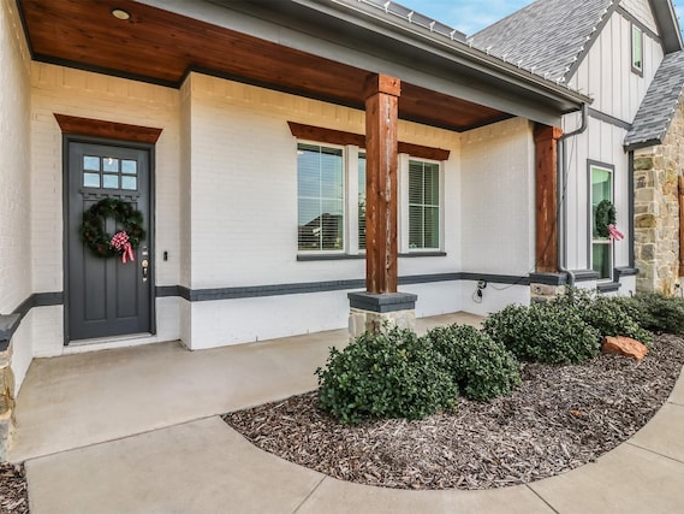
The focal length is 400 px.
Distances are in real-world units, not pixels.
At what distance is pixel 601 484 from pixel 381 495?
1.21m

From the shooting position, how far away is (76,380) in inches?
143

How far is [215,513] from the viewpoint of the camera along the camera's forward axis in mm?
1913

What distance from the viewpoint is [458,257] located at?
23.7ft

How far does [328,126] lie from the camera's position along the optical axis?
572cm

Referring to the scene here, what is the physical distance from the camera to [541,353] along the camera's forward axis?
407cm

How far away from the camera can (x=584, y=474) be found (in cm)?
226

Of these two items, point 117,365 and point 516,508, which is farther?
point 117,365

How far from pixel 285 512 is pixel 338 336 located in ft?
11.6

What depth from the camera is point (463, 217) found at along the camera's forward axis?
721 cm

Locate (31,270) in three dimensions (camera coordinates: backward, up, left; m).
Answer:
(-4.15, -0.14, 3.25)

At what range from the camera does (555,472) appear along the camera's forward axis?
2.27m

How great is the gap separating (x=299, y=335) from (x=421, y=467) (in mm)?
3329

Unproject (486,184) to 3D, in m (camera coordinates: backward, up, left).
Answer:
(-6.81, 1.23, -2.45)

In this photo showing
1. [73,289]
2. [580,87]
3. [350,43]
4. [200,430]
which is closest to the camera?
[200,430]

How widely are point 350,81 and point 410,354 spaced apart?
11.0 ft

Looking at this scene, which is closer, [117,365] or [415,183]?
[117,365]

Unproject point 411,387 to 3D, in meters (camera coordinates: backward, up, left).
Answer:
(-2.80, -0.91, -0.49)

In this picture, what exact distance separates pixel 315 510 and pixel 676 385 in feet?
11.7

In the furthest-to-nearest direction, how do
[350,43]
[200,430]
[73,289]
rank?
[73,289]
[350,43]
[200,430]

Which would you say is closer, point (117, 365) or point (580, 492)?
point (580, 492)

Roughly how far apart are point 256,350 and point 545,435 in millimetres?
3113

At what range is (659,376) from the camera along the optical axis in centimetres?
379
